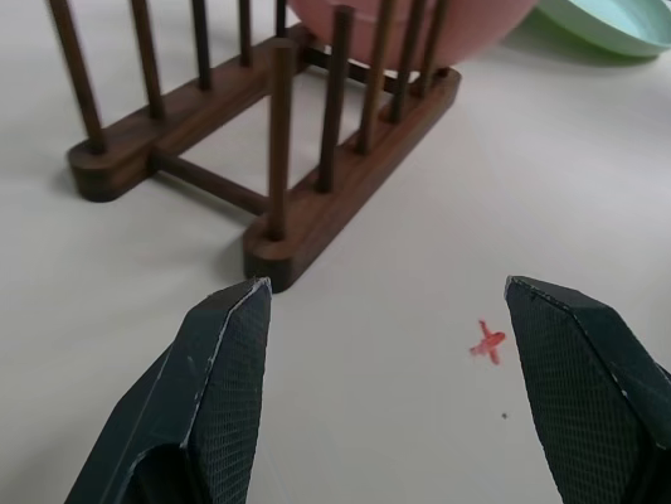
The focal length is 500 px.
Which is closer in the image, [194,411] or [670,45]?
[194,411]

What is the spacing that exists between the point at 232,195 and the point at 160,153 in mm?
46

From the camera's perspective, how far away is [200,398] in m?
0.064

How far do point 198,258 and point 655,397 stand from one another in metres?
0.184

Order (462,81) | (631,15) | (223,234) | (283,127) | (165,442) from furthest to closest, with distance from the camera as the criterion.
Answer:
(631,15)
(462,81)
(223,234)
(283,127)
(165,442)

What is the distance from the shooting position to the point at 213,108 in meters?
0.273

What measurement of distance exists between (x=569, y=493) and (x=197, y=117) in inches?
9.56

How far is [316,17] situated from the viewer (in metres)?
0.310

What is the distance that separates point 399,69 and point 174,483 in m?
0.239

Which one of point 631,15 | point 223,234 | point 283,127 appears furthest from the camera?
point 631,15

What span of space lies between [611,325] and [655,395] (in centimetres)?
1.3

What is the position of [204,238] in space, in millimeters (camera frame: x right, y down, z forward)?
(-59, -6, 224)

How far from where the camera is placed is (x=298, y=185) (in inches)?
8.94

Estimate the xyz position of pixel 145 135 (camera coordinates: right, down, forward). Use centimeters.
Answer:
(-9.3, -5.7, 24.3)

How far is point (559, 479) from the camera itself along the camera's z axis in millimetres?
82

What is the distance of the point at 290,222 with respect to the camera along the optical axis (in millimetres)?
210

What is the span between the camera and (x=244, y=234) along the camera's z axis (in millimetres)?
202

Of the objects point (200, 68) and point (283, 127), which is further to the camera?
point (200, 68)

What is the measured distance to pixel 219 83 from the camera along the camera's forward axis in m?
0.286

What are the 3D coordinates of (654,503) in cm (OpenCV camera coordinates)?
(4.0, 3.1, 6.0)

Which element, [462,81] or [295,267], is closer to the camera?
[295,267]

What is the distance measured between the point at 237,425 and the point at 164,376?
1.5 cm

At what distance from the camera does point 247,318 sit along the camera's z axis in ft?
0.290
